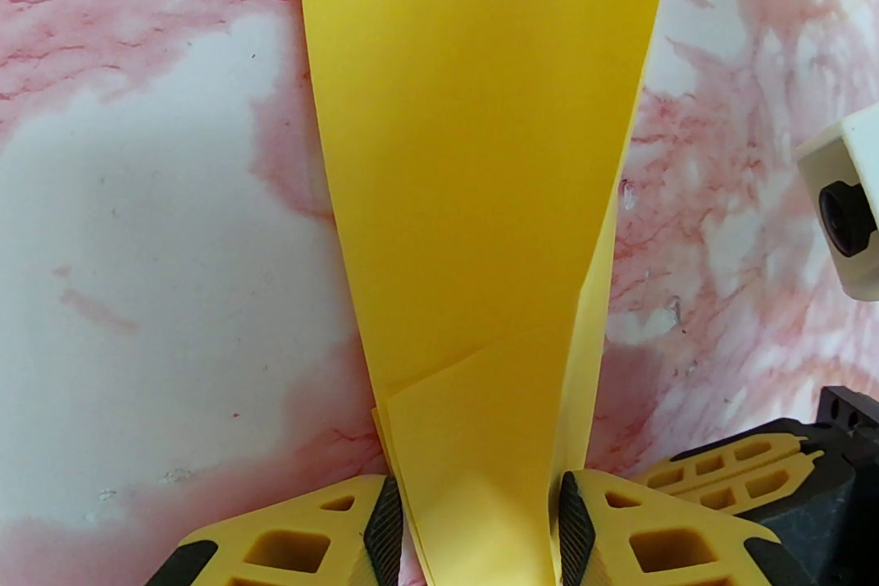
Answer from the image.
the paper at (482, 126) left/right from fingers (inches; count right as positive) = +0.3
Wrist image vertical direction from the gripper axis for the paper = up
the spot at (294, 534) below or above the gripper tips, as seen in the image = below
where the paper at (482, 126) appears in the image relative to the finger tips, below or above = above
